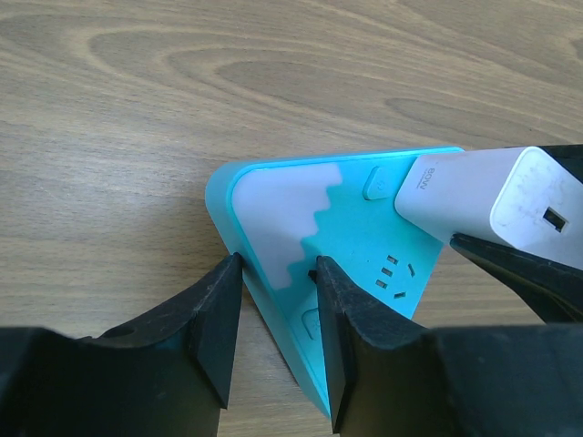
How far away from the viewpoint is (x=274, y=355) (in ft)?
0.62

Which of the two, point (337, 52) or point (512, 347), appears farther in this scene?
point (337, 52)

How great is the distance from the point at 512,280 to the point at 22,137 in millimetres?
206

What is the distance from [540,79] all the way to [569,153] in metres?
0.16

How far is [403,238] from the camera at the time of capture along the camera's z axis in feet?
0.55

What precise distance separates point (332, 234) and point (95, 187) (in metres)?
0.11

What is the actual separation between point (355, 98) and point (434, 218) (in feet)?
0.30

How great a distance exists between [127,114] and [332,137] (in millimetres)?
104

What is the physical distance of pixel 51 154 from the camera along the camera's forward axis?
0.16 meters

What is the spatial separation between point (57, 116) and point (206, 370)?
0.14m

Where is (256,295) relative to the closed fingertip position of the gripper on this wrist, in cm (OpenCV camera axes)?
(-1.1, 1.5, 0.6)

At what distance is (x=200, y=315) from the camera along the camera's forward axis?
0.09m

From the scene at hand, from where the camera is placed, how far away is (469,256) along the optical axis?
131 millimetres

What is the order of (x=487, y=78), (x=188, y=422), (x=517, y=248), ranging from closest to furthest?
(x=188, y=422) → (x=517, y=248) → (x=487, y=78)

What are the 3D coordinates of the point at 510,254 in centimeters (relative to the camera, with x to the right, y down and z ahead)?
(7.0, 1.0, 11.5)

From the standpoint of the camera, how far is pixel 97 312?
0.16 meters

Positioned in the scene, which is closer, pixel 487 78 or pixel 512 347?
pixel 512 347

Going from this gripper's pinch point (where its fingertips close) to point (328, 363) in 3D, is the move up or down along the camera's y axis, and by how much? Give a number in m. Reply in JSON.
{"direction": "down", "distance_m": 0.025}

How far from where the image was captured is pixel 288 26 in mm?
186

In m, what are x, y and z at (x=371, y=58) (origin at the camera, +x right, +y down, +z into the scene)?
(0.044, -0.093, 0.200)

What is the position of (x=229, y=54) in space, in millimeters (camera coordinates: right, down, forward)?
(-33, -85, 177)

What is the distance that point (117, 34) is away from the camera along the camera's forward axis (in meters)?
0.16

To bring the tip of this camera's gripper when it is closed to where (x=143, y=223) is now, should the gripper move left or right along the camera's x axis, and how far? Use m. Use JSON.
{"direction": "left", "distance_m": 0.066}

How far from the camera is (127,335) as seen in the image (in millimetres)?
69

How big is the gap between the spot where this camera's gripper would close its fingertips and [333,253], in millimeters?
23

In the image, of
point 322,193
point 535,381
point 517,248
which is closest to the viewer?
point 535,381

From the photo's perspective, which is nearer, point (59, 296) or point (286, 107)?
point (59, 296)
